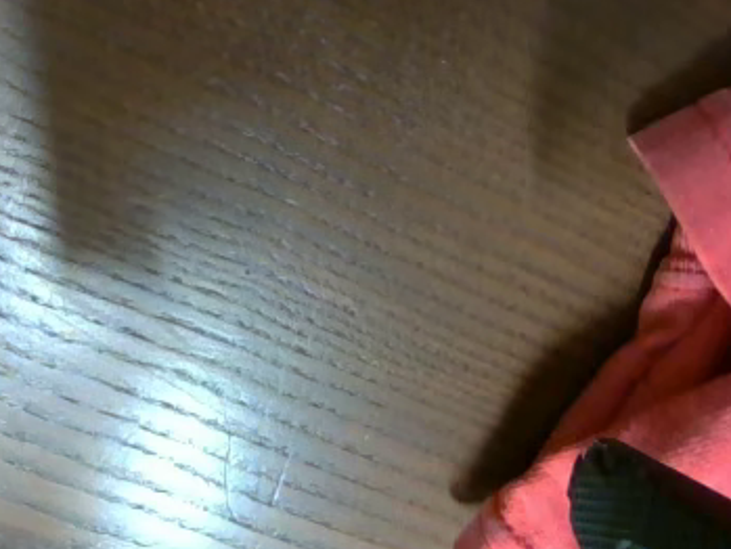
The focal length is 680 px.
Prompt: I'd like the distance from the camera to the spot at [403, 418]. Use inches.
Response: 6.1

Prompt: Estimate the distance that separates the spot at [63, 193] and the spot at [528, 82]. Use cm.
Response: 8.9

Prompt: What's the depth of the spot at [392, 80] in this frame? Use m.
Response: 0.124

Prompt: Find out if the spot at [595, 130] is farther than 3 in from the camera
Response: Yes

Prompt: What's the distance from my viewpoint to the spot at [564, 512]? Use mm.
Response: 147

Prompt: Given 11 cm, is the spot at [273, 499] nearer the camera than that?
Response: No

